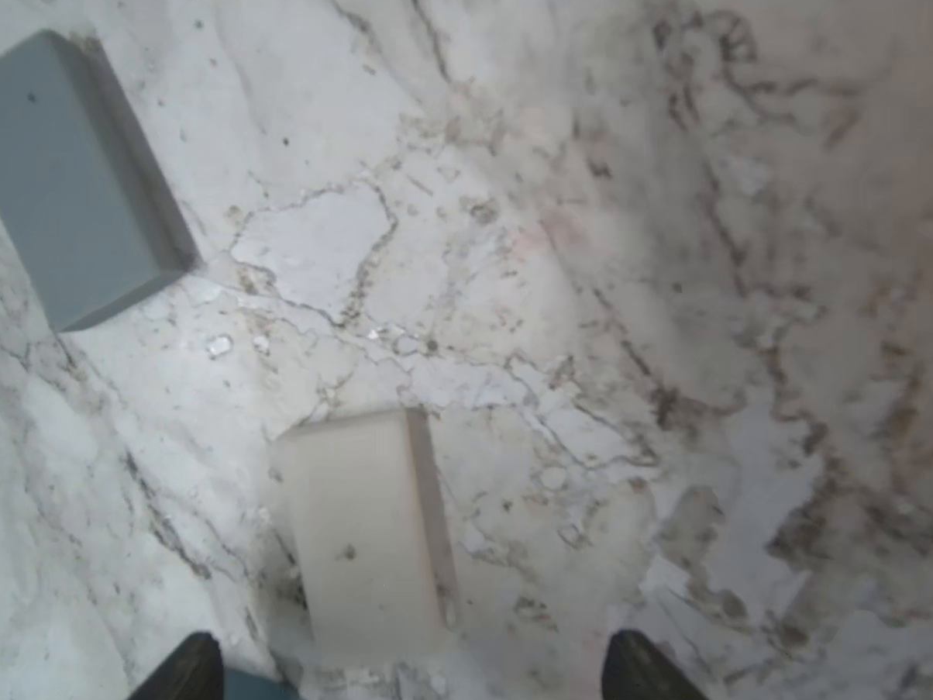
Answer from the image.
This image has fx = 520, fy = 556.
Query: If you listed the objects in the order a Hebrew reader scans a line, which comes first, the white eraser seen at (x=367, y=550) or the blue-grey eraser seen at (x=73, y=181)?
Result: The white eraser.
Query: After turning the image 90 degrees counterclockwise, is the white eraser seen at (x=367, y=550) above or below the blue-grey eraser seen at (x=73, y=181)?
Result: Above.
